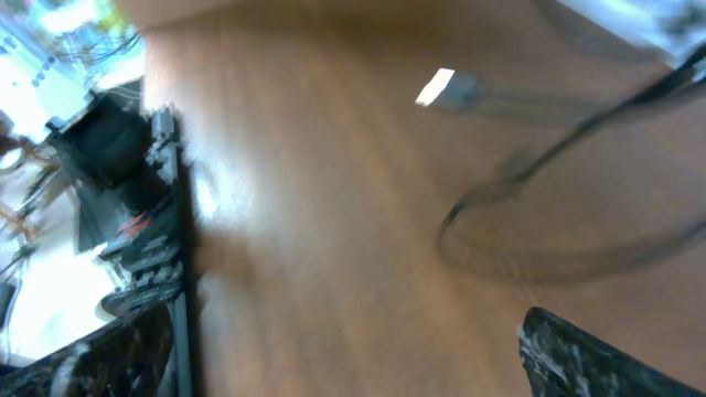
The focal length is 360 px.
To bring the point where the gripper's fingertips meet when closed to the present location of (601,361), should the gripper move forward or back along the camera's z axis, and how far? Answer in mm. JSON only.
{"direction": "back", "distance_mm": 27}

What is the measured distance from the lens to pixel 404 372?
1.084 feet

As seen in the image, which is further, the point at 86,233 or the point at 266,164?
the point at 86,233

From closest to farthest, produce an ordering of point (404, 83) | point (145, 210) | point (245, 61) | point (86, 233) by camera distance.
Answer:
1. point (145, 210)
2. point (404, 83)
3. point (245, 61)
4. point (86, 233)

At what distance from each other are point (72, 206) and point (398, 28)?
173.8 centimetres

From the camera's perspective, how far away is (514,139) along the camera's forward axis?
484 millimetres

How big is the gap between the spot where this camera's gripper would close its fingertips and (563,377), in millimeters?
51

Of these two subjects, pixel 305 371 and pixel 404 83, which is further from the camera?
pixel 404 83

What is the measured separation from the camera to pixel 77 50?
221.8 cm

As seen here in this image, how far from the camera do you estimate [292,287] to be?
393 mm

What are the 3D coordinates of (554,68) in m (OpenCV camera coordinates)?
(0.323, -0.203, 0.562)

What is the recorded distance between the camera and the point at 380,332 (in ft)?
1.163

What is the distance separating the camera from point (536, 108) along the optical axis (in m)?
0.515

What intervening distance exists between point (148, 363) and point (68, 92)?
0.348m

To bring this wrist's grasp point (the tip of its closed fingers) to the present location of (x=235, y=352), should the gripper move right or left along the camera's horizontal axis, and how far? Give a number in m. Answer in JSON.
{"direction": "left", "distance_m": 0.116}

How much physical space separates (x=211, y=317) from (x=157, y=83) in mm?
495

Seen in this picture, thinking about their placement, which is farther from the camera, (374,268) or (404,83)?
(404,83)

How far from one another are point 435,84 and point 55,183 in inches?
78.52

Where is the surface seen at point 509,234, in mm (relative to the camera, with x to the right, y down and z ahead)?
(178, 42, 401)

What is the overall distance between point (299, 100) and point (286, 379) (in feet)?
1.353

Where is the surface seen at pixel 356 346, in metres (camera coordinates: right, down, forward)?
(0.006, 0.146, 0.348)

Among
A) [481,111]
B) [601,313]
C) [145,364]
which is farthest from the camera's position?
[481,111]

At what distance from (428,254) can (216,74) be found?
20.32 inches

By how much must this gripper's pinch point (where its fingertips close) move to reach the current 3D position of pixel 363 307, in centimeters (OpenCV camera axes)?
(1.4, 7.9, 27.6)

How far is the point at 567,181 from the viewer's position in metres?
0.435

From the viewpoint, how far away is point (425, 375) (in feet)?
1.071

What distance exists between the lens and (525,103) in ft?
1.719
